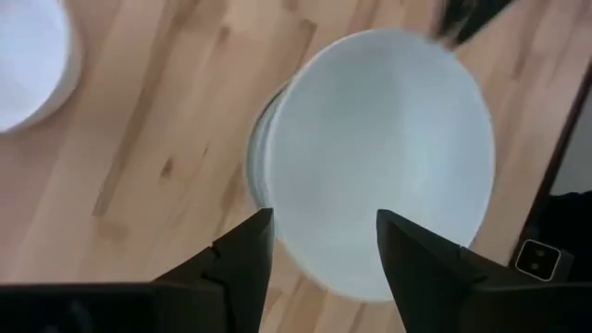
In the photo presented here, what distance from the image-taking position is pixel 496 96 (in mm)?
369

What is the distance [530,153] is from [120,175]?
1.604 ft

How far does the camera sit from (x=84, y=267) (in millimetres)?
290

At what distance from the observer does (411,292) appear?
0.080m

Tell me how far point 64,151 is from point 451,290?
33.0 cm

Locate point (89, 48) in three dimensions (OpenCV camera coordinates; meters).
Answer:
(-0.190, -0.111, 0.270)

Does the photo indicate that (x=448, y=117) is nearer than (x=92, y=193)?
Yes

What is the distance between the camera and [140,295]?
34 mm

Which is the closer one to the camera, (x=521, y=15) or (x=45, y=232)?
(x=45, y=232)

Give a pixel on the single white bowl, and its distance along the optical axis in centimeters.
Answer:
(23, 65), 26.1 centimeters

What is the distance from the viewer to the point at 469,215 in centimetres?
20.1

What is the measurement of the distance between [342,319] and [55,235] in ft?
1.032

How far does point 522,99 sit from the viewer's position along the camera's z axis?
378 mm

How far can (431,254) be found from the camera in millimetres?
70

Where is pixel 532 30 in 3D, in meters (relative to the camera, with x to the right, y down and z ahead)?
(0.294, -0.175, 0.373)

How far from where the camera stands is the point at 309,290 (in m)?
0.342

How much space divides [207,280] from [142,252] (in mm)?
287

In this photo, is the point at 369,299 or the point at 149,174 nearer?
the point at 369,299
